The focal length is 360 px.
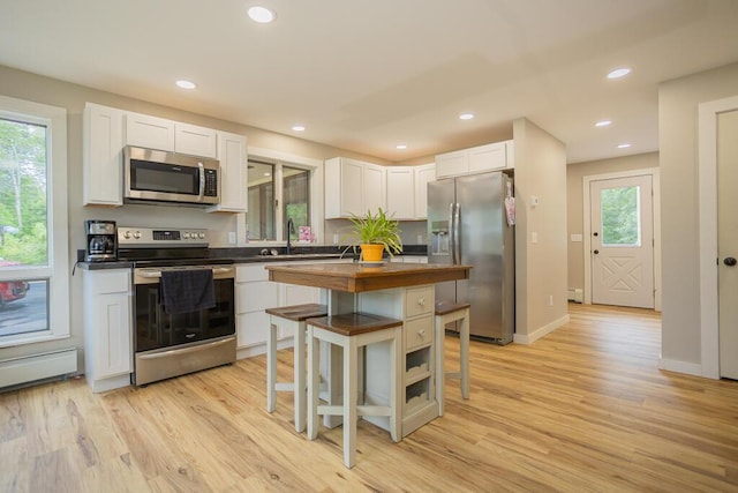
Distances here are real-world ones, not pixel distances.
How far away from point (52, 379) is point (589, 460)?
3.76 metres

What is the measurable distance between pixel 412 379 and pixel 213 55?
2.58 m

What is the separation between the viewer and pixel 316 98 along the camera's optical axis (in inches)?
134

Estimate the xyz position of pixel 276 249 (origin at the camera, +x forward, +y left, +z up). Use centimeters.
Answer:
(434, 110, -4)

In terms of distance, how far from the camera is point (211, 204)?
360 centimetres

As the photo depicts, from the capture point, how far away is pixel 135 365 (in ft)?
9.21

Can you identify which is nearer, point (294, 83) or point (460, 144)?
point (294, 83)

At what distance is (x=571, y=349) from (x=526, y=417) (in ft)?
5.91

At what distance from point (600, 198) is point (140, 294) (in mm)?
6747

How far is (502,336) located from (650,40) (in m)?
2.75

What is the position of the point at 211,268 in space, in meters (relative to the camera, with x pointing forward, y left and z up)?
(3.15, 1.36, -0.19)

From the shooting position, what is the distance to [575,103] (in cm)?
353

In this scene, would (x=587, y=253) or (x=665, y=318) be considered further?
(x=587, y=253)

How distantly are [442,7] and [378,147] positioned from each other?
10.1 feet

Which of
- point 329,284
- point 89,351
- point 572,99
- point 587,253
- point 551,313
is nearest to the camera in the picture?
point 329,284

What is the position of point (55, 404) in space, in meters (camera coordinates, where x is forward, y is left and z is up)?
(2.48, 2.13, -1.07)

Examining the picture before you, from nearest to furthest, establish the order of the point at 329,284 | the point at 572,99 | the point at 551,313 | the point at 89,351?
1. the point at 329,284
2. the point at 89,351
3. the point at 572,99
4. the point at 551,313

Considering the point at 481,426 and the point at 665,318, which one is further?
the point at 665,318

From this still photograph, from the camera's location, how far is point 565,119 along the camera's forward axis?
157 inches

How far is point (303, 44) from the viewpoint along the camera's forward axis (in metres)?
2.48

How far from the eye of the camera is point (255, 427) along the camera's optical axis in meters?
2.17

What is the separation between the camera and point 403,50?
8.41 ft

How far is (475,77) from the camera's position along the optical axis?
2.99 meters
